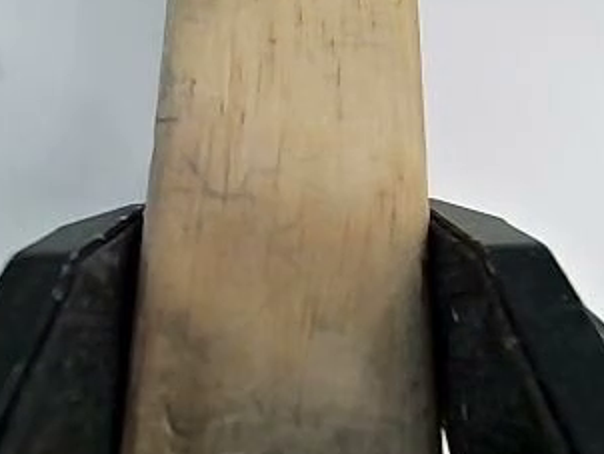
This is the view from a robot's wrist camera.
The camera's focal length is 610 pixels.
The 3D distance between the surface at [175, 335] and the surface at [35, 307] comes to 0.02 m.
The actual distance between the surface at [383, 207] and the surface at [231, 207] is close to 0.02 m.
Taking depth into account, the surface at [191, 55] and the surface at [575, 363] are 0.06 m apart.
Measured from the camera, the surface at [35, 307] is 0.06 m away.
